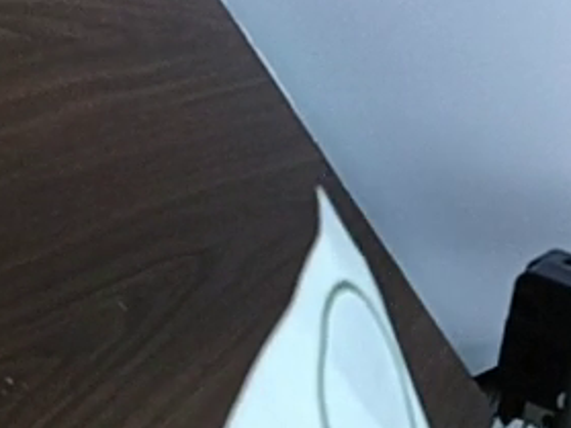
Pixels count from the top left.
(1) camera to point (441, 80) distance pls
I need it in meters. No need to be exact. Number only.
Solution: 0.67
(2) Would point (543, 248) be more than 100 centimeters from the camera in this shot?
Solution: no
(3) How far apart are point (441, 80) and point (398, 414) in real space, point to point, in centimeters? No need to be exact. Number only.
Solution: 61
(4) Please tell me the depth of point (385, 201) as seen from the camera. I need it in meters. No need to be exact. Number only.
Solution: 0.72
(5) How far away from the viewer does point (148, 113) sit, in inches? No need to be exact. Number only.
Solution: 19
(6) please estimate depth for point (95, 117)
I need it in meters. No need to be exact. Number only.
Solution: 0.44
